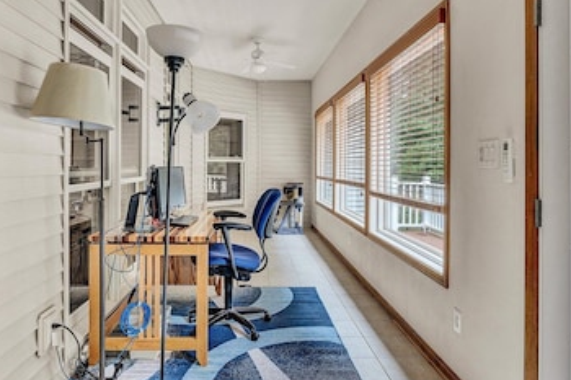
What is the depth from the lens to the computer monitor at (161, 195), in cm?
259.9
